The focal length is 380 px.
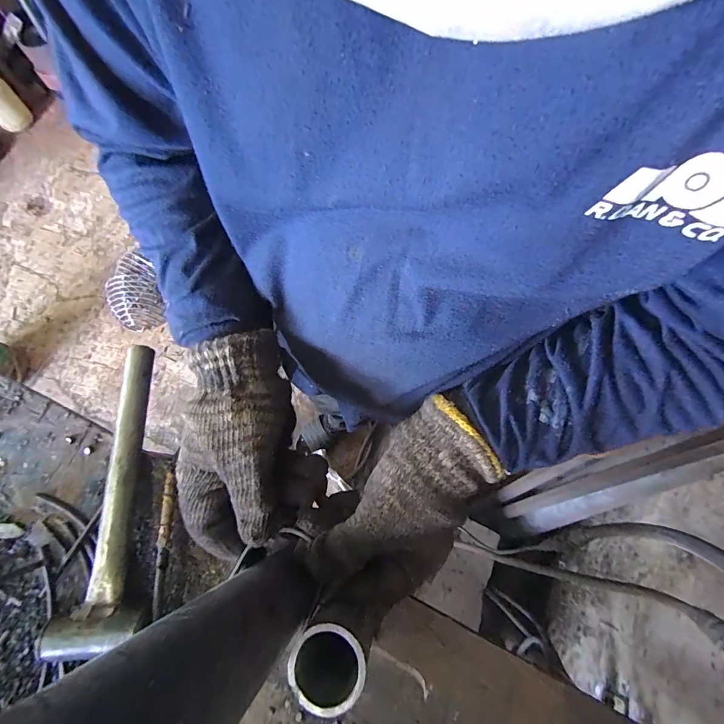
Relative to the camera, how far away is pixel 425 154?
168 millimetres

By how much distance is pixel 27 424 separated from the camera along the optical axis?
1.162ft

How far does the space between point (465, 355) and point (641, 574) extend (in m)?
0.74

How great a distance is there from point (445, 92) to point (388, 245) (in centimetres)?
8.5

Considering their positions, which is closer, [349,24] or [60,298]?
[349,24]

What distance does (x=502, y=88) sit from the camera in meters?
0.14

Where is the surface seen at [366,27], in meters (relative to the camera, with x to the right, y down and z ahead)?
(0.002, -0.126, 0.142)

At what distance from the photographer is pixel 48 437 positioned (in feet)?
1.15

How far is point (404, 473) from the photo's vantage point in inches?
9.53

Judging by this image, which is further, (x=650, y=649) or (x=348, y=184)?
(x=650, y=649)

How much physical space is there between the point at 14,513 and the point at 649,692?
853 millimetres

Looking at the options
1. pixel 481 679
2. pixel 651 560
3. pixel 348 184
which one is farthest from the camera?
pixel 651 560

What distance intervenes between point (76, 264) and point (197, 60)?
173.5cm

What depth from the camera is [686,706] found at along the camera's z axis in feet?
1.71

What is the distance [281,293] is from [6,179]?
7.348 feet

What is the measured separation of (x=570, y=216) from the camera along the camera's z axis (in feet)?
0.50

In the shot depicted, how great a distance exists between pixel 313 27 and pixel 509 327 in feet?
0.59

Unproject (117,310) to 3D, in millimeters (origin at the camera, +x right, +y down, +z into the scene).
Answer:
(-868, -184, 1338)

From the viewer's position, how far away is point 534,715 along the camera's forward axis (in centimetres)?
27.0

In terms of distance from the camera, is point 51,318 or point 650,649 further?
point 51,318

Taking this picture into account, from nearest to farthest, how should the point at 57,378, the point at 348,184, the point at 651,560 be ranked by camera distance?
the point at 348,184 < the point at 651,560 < the point at 57,378

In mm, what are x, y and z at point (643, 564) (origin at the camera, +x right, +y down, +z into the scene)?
(518, 373, 693)

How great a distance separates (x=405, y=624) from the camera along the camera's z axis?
0.956ft
